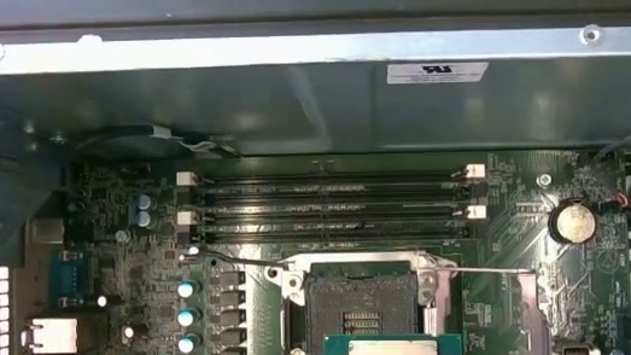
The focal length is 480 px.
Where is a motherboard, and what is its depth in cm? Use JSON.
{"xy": [218, 268], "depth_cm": 25.7}
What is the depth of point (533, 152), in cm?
25.6
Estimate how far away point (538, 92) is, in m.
0.166
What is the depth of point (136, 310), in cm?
25.7
